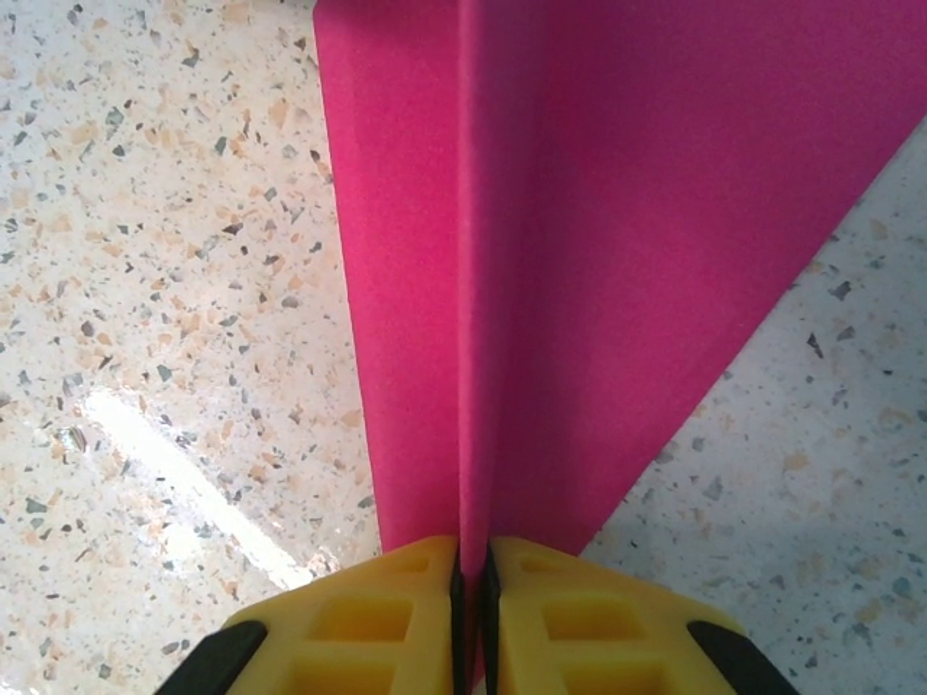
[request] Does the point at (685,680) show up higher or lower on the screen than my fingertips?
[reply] Lower.
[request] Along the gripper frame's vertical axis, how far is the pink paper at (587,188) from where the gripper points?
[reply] 5.5 cm up.
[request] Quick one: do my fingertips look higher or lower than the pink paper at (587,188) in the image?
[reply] Lower.
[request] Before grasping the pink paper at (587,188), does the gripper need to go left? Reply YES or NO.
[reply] NO.
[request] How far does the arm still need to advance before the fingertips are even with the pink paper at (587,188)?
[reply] 2.8 cm.
